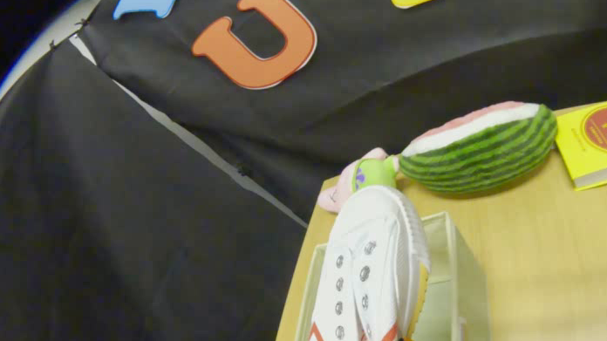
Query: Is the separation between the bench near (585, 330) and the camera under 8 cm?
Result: No.
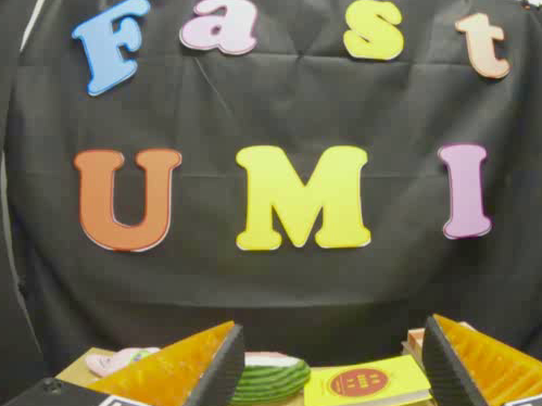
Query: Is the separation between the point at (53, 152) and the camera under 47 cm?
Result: No.
